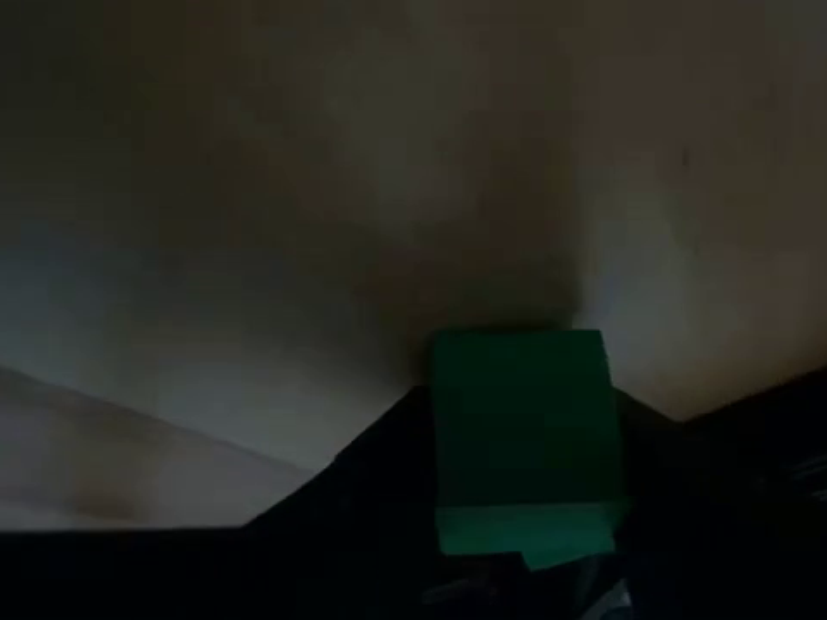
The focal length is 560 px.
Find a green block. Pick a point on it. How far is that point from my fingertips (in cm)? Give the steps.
Where the fingertips would meet: pixel (521, 407), depth ≈ 10.9 cm
Green block: pixel (528, 446), depth ≈ 8.6 cm
Ahead = object depth - fingertip depth = 8.6 - 10.9 = -2.3 cm
Right of the fingertips ≈ -0.1 cm
Down from the fingertips ≈ 0.2 cm
Straight-line distance = √(ahead² + right² + down²) = √((-2.3)² + (-0.1)² + 0.2²) = 2.3 cm
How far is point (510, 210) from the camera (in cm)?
7.0
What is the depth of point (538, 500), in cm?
8.3
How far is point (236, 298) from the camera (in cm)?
7.4
